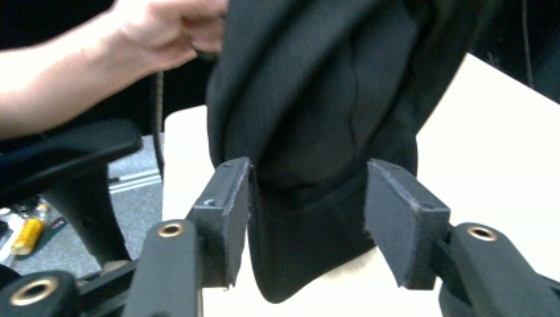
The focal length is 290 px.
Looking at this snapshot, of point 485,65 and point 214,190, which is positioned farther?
point 485,65

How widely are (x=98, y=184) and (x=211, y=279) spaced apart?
0.438 meters

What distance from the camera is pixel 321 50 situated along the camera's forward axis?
139 millimetres

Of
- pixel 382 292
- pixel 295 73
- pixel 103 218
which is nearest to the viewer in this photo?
pixel 295 73

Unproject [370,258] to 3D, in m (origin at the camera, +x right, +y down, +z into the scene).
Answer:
(0.094, 0.101, 0.292)

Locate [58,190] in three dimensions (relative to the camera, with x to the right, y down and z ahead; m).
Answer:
(-0.311, 0.045, 0.402)

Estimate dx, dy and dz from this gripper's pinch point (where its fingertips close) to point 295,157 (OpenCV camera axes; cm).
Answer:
(0.1, -0.9, 6.0)

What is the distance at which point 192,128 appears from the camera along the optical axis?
18.34 inches

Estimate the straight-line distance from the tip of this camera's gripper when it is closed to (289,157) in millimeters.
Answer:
60

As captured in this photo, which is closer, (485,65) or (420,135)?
(420,135)

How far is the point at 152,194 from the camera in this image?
1169 mm

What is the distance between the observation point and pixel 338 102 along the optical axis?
15.8 centimetres

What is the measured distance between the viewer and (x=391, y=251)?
0.082m

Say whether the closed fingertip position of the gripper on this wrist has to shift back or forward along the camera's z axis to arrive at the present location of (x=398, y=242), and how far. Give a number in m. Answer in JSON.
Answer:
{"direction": "back", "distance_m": 0.034}

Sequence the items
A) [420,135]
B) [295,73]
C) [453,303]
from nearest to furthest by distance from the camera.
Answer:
[453,303], [295,73], [420,135]

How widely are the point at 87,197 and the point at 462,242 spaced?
1.644 feet

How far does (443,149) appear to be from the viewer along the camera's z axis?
1.254 feet

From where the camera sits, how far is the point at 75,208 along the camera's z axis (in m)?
0.438

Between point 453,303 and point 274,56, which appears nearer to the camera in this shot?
point 453,303

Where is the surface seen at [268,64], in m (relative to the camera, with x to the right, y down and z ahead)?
(-0.005, -0.048, 0.144)

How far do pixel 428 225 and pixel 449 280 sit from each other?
0.041 ft

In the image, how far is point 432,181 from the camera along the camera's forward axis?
0.348 metres

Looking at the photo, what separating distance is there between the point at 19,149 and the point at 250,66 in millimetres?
430

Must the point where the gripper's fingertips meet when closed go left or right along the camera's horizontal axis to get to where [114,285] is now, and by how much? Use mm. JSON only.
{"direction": "left", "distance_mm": 46}

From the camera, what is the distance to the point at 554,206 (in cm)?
30.9

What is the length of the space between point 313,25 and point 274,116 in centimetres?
4.8
